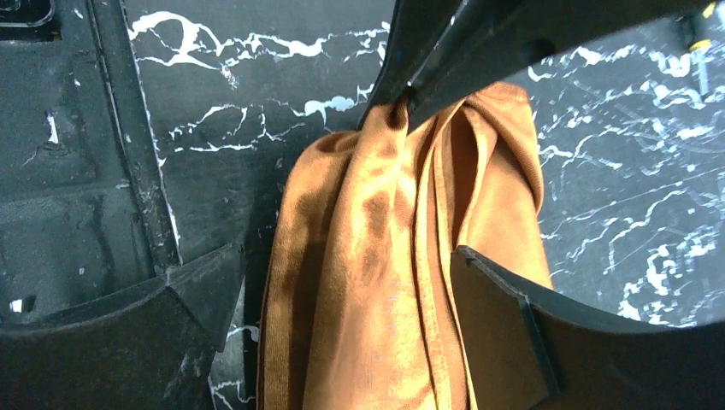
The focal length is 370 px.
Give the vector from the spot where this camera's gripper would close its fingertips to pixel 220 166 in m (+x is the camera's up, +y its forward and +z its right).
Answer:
(0.036, 0.010, -0.054)

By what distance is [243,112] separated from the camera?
0.557 ft

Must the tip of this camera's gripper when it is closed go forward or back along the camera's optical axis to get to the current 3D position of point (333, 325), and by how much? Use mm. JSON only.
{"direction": "back", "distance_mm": 24}

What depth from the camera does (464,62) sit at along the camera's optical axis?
10.4cm

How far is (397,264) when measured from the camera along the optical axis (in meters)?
0.180

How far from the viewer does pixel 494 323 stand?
0.100 m

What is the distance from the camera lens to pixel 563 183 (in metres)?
0.262

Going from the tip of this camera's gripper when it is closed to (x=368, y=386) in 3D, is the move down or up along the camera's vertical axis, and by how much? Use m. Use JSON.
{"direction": "down", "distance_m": 0.060}

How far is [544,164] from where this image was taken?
0.257 meters

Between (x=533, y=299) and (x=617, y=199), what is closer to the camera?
(x=533, y=299)

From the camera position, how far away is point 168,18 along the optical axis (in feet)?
0.540

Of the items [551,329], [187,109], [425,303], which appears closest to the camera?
[551,329]

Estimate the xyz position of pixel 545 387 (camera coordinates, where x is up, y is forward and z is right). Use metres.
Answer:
(-0.036, 0.073, 0.036)

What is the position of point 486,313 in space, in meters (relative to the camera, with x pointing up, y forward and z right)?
(-0.030, 0.106, 0.035)

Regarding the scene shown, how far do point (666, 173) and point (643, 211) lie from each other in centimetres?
6.5

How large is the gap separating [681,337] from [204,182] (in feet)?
0.508

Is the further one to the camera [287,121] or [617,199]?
[617,199]

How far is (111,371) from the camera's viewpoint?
2.76 inches

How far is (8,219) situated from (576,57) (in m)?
0.377

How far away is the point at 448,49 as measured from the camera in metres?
0.107

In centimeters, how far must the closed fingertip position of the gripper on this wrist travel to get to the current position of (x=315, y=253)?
1.7

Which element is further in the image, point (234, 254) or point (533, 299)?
point (234, 254)

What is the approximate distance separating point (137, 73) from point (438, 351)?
182mm

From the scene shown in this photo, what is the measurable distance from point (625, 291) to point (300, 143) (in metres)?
0.252

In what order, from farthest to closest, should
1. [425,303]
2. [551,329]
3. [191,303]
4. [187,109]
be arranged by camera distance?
[425,303] → [187,109] → [191,303] → [551,329]

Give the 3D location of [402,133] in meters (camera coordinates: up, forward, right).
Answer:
(0.026, 0.128, 0.013)

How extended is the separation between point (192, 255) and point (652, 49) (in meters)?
0.471
